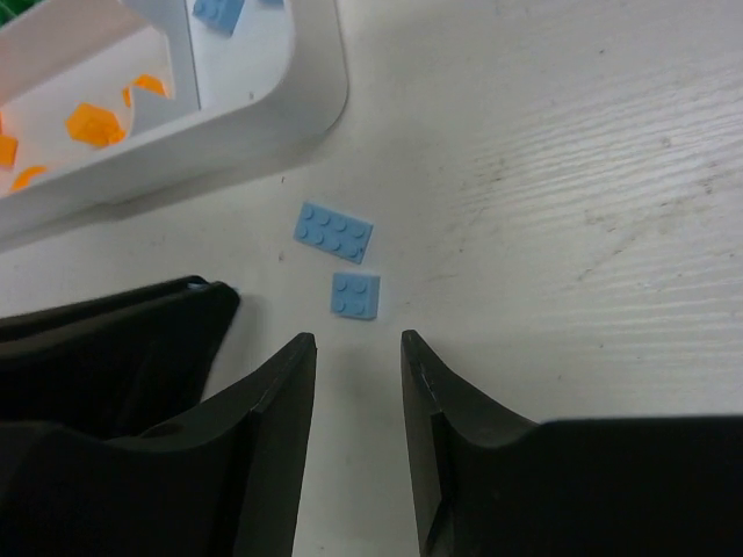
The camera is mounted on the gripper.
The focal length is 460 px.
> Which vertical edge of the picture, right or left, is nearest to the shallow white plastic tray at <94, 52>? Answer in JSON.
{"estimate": "left"}
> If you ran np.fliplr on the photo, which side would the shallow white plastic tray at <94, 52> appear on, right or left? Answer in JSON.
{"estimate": "right"}
